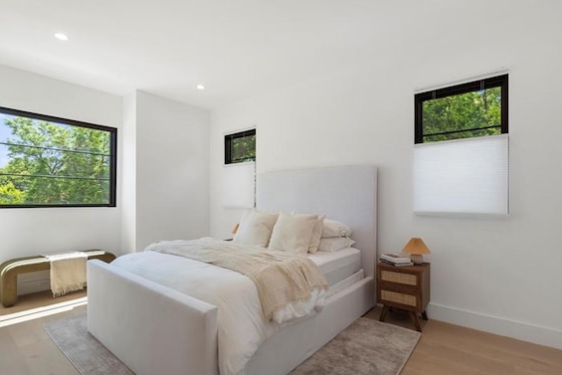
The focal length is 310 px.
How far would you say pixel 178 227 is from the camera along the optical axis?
4.85 metres

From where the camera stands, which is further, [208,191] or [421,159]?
[208,191]

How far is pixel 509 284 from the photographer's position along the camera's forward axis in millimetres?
2717

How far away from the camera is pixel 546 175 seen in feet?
8.53

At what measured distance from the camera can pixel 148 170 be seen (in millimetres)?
4506

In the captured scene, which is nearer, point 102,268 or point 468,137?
point 102,268

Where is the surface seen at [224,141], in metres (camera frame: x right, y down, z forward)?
(-0.93, -0.74, 5.17)

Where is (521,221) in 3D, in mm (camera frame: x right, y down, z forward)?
(2022, 288, 2682)

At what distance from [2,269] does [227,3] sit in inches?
140

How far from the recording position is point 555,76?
2607 millimetres

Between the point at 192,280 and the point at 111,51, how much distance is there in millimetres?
2670

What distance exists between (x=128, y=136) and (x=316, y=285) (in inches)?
142

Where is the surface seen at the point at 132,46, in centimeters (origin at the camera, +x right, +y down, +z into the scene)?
(-151, -143, 321)

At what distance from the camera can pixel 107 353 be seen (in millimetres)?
2331

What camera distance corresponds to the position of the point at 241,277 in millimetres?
2059

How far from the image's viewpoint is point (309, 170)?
389cm

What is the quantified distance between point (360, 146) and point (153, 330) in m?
2.74

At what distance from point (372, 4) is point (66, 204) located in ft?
13.9

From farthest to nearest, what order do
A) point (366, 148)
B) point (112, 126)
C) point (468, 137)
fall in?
point (112, 126)
point (366, 148)
point (468, 137)

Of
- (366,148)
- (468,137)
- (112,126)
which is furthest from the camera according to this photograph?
(112,126)

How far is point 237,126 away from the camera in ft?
16.2

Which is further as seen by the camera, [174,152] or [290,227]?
[174,152]

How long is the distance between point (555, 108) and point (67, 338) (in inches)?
174
